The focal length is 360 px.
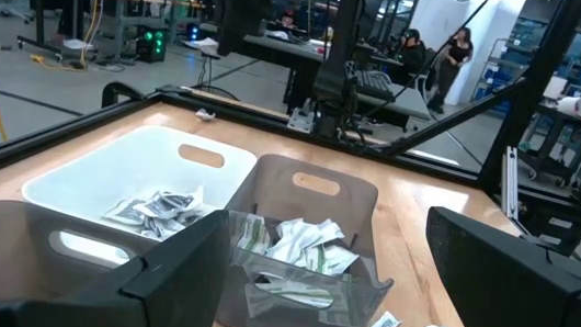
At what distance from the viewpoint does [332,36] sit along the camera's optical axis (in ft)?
2.147

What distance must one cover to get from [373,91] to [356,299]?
0.852 meters

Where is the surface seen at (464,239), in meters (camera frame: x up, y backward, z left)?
(-0.018, -0.085, -0.042)

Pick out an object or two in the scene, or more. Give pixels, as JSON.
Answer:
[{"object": "grey bin", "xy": [302, 259]}]

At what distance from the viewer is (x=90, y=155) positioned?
0.333 metres

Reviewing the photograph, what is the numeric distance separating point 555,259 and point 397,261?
389 millimetres

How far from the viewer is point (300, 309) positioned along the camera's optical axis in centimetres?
27.0

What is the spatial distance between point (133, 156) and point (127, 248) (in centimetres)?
18.7

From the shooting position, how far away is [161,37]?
4.296 meters

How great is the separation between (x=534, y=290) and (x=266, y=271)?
21.3 centimetres

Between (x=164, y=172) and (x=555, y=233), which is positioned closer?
(x=164, y=172)

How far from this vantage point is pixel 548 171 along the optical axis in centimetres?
329.8

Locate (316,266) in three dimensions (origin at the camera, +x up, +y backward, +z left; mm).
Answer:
(-99, -343, -25)

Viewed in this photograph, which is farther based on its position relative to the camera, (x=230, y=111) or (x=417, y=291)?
(x=230, y=111)

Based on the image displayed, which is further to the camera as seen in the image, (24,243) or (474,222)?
(24,243)

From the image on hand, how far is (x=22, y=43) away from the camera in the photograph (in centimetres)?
376.0

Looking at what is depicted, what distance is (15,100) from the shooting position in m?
2.593

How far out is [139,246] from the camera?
0.233 metres
